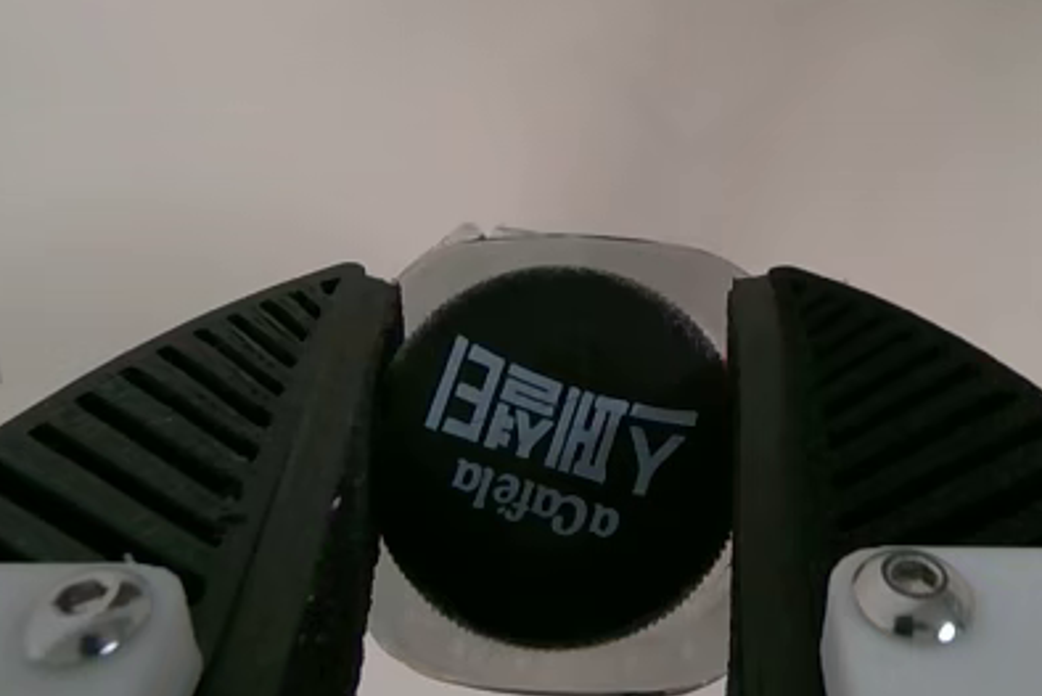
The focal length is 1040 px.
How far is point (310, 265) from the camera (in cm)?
34.9
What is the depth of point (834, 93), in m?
0.383
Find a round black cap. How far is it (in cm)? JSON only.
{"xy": [551, 485], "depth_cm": 10.4}
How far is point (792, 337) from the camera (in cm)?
10.8
